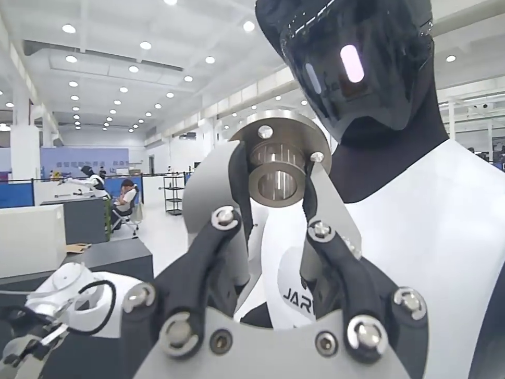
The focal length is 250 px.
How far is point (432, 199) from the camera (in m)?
0.226
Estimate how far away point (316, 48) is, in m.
0.260
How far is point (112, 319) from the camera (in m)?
0.354
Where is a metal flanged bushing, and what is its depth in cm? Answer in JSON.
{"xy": [283, 141], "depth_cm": 12.9}
